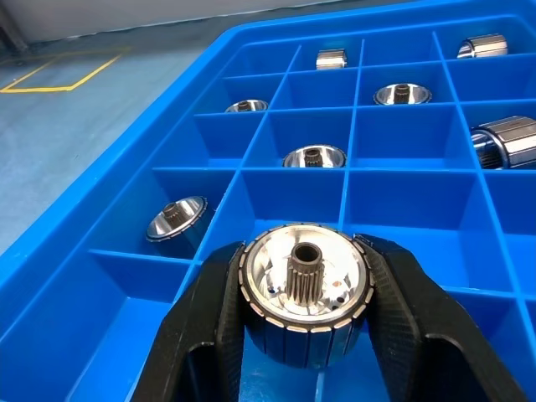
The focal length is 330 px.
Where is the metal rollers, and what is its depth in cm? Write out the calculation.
Pixel: (304, 289)
Opposite edges: (306, 224), (306, 367)
Span in pixels = 367 - 224 = 143 px
Physical span ≈ 3.7 cm
Depth = focal length * physical span / span in pixels = 330 * 3.7 / 143 = 8.5 cm
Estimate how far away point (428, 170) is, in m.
0.140
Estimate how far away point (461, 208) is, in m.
0.145
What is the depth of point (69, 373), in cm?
12.9
